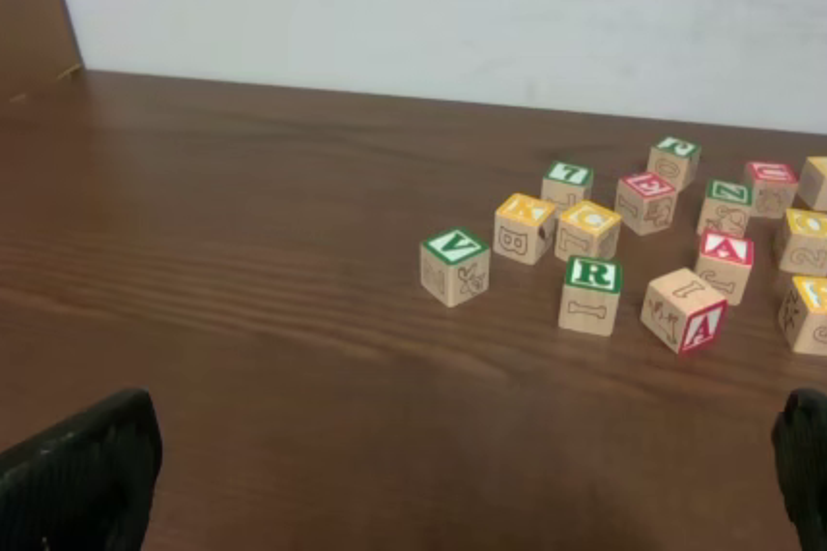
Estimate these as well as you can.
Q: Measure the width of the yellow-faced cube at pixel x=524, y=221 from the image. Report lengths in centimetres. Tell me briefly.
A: Around 3.8 cm across.
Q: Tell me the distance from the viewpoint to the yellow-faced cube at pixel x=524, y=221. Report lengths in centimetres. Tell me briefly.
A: 38.8 cm or so.
